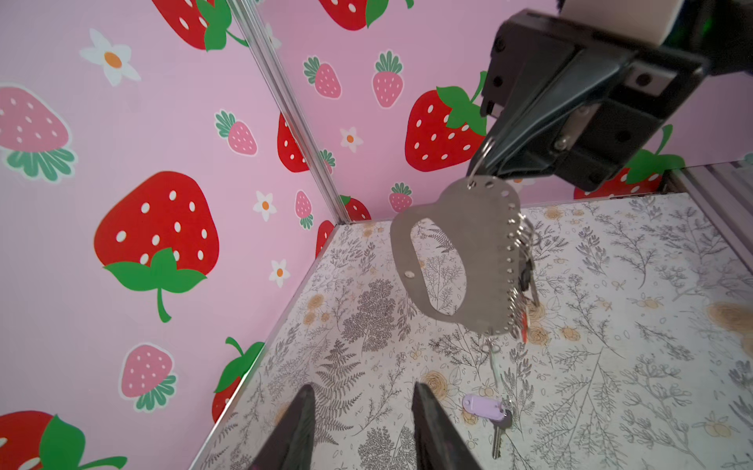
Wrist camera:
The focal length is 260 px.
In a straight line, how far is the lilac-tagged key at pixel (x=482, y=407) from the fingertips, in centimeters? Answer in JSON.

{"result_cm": 31.4}

